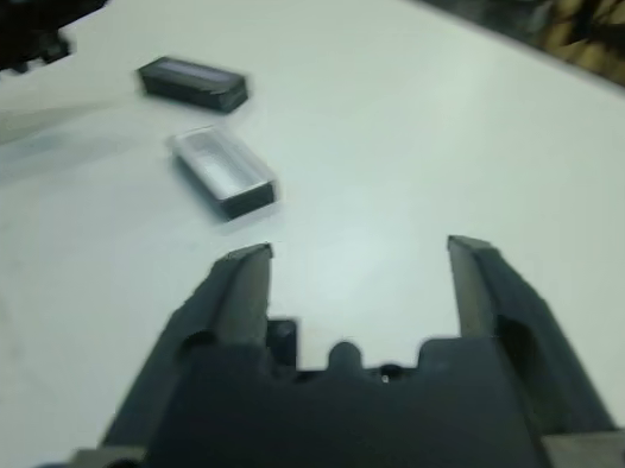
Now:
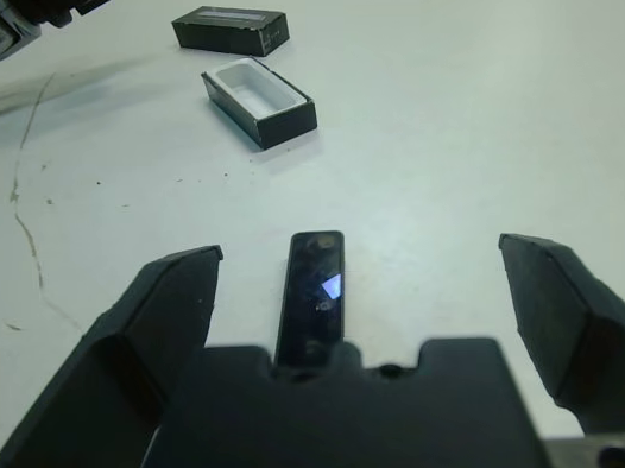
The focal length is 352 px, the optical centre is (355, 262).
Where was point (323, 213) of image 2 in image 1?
[283, 286]
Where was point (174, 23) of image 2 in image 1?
[134, 71]
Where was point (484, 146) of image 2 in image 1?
[418, 226]
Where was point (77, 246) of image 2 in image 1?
[48, 314]
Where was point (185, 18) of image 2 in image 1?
[146, 70]
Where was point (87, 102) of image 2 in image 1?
[46, 151]
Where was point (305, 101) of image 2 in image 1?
[269, 177]
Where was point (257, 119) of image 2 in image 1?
[224, 195]
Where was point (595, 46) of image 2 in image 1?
[512, 133]
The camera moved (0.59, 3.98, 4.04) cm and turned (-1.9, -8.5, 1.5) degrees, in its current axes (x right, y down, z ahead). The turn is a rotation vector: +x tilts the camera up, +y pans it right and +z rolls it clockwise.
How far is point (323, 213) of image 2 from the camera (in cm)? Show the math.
In image 1: (283, 286)
Lens distortion: small
With the camera's turn undone = (283, 286) rotated by (1.9, 8.5, -1.5) degrees = (337, 275)
Shift in y = 275 - 213 = 62 px
Pixels from centre = 275 - 262 = 13 px
Depth = (focal length × move down - pixels from centre × move ahead) / shift = (352 × 3.98 - 13 × 4.04) / 62 = (1400.96 - 52.52) / 62 = 1348.44 / 62 = 21.7 cm
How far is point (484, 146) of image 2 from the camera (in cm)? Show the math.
In image 1: (418, 226)
Lens distortion: small
With the camera's turn undone = (418, 226) rotated by (1.9, 8.5, -1.5) degrees = (473, 210)
Shift in y = 210 - 146 = 64 px
Pixels from centre = 210 - 262 = -52 px
Depth = (focal length × move down - pixels from centre × move ahead) / shift = (352 × 3.98 - (-52) × 4.04) / 64 = (1400.96 - (-210.08)) / 64 = 1611.04 / 64 = 25.2 cm
